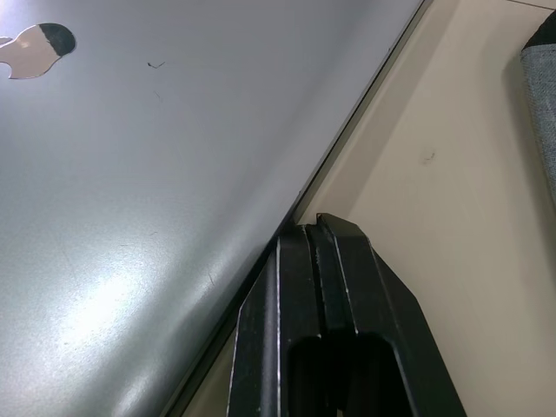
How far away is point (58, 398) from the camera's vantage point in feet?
0.234

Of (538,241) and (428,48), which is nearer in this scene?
(538,241)

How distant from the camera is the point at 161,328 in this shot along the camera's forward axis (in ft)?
0.246

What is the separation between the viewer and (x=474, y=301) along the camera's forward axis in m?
0.091

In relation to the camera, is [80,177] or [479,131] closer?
[80,177]

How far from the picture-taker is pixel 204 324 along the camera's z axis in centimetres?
7.4

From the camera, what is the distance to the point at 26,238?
0.085m

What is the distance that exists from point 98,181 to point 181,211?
0.081ft

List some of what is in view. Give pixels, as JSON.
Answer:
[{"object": "dark apple logo", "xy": [40, 39]}]

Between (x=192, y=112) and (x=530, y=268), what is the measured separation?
4.16 inches

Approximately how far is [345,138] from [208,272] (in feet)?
0.190

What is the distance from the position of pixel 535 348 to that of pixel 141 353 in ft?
0.314

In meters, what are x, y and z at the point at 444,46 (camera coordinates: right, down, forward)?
(0.063, -0.061, 0.127)

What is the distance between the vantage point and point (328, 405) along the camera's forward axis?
6.1 centimetres

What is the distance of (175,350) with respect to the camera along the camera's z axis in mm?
73

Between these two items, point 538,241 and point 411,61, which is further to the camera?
point 411,61

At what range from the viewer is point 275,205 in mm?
87

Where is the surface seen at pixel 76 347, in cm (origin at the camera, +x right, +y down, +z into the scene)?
(-4.4, 3.1, 7.5)
